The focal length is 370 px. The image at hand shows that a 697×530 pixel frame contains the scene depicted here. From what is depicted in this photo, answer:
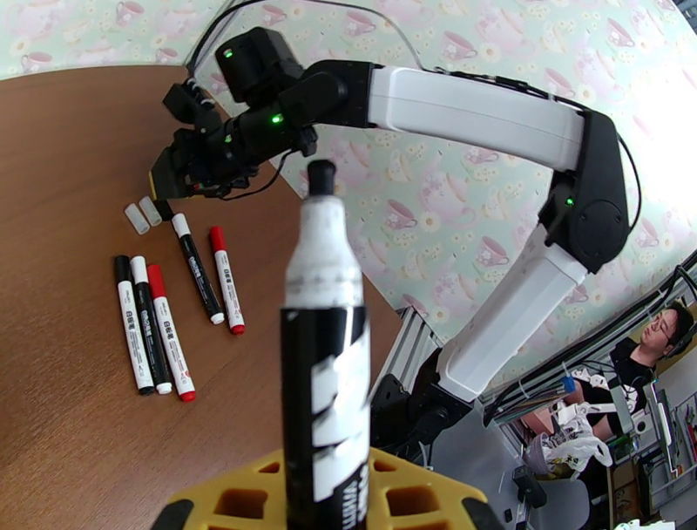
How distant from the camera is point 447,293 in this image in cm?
69.8

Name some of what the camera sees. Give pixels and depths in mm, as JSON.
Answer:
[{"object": "brown table", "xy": [51, 418], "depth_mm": 210}, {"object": "uncapped black marker", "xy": [325, 349], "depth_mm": 53}]

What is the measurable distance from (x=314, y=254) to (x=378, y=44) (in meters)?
0.669

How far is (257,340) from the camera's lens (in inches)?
16.38

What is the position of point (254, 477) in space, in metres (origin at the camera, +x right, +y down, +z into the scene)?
(-0.016, 0.043, 0.069)

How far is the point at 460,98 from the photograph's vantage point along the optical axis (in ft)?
0.833

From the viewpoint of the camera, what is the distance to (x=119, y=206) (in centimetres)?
37.2

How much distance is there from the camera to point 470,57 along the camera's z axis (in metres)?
0.517

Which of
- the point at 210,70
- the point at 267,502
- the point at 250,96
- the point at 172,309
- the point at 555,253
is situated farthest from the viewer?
the point at 210,70

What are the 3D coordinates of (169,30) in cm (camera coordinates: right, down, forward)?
(-33.0, -50.1, 55.6)

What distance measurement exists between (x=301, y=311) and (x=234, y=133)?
319mm

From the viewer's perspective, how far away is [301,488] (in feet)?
0.171

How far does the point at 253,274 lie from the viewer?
474 mm

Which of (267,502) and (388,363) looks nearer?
(267,502)

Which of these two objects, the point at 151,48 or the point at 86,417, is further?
the point at 151,48

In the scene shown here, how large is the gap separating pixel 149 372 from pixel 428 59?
631mm

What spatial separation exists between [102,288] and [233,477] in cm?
31.7

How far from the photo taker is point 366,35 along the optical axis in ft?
1.858
